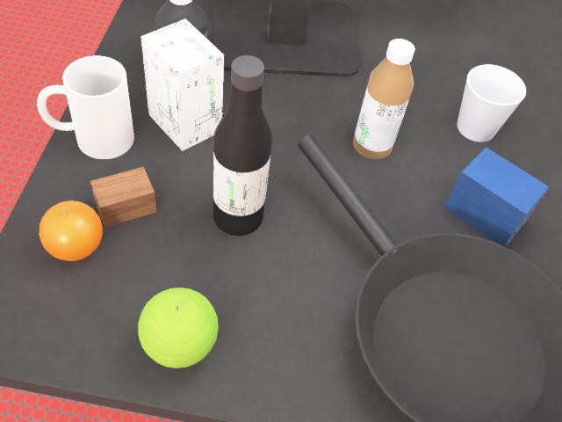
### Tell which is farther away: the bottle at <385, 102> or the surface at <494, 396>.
bottle at <385, 102>

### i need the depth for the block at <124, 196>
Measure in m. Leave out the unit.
0.732

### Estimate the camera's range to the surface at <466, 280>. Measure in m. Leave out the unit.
0.747

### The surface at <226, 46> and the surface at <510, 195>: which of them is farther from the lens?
surface at <226, 46>

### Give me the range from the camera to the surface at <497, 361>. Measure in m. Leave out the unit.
0.689

